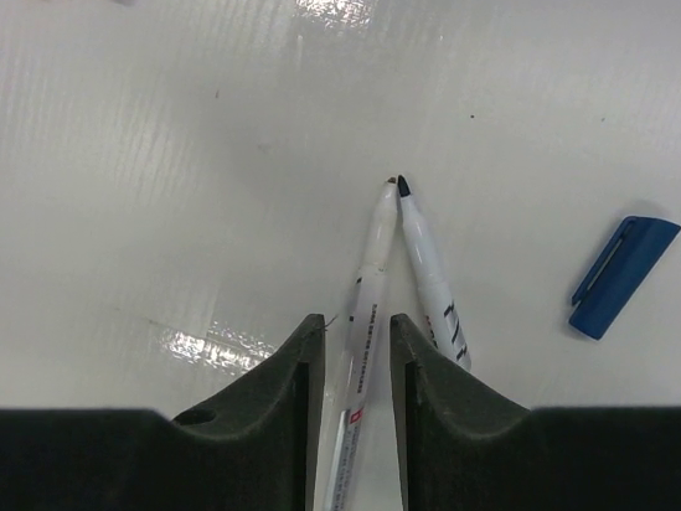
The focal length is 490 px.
### What's the camera depth reading for the spot at pixel column 422, row 153? Tell me briefly.
Roughly 156 millimeters.

### Distance of the spot at pixel column 422, row 153 relative to the spot at pixel column 509, row 238? Answer in a sentence.
It comes to 39 millimeters.

### Is the distance from the camera to the spot at pixel column 593, row 79 greater than the distance to the spot at pixel column 313, row 419? (yes/no)
yes

### distance camera the spot at pixel column 665, row 362
Tell me briefly.
151 millimeters.

### How far does the camera sit from the spot at pixel column 238, row 144? Answer in a sentence.
The spot at pixel column 238, row 144 sits about 165 millimeters away.

### How far does the spot at pixel column 509, row 238 lie from the point of view of this shot? Tell me briefly.
Somewhere near 155 millimeters.

### The spot at pixel column 313, row 419 and the spot at pixel column 289, row 75: distance? Answer in a sentence.
I get 109 millimeters.

### How far from the spot at pixel column 238, row 144 is the spot at pixel column 665, row 362? Tell me briefly.
About 157 millimeters apart.

